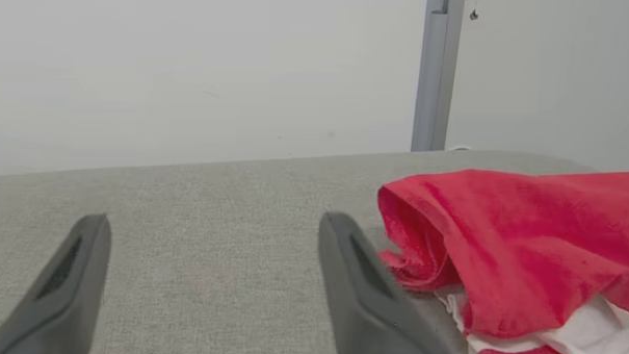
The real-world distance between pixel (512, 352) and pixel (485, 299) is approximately 2.8 cm.
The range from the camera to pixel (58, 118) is 59.5 cm.
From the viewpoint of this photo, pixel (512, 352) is 27.7 cm away.
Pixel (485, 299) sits 27.4 cm from the camera.
